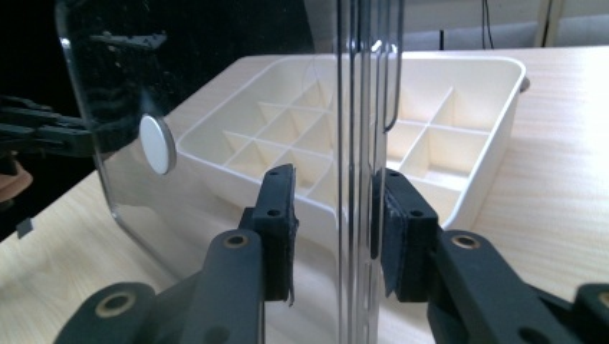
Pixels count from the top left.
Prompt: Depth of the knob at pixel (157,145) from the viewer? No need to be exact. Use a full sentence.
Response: The camera sees the knob at pixel (157,145) at a depth of 0.21 m.

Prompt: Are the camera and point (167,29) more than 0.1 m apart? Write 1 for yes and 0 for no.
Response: 1

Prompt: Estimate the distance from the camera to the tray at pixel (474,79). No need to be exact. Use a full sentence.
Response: Looking through the camera, the tray at pixel (474,79) is about 0.28 m away.

